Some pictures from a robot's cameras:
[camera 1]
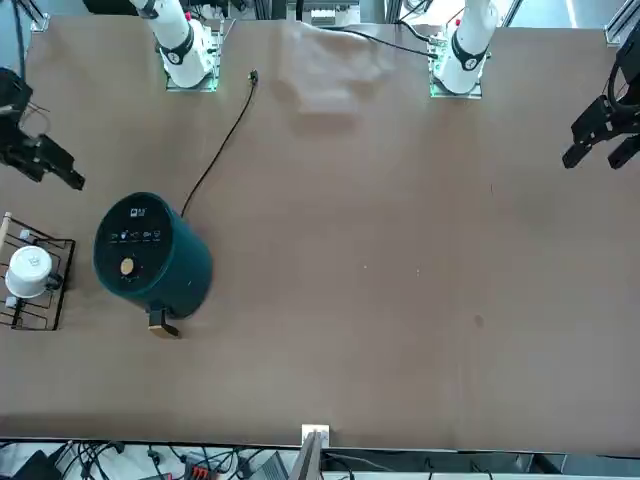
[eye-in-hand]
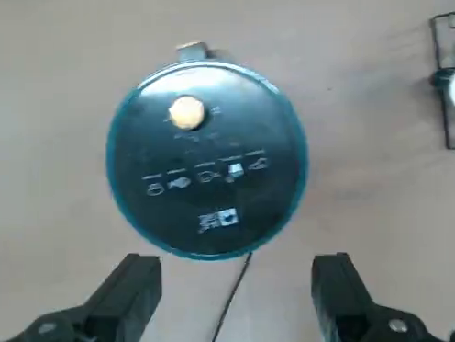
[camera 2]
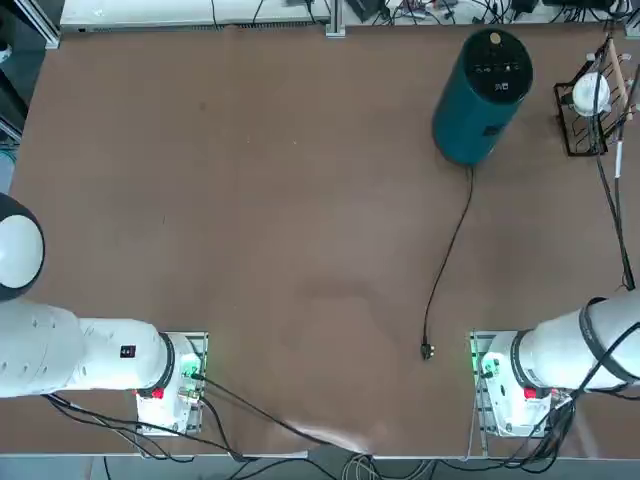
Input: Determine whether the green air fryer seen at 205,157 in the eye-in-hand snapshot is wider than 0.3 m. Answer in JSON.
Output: {"answer": false}
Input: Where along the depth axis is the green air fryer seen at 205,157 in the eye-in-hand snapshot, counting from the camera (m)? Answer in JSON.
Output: {"answer_m": 0.362}
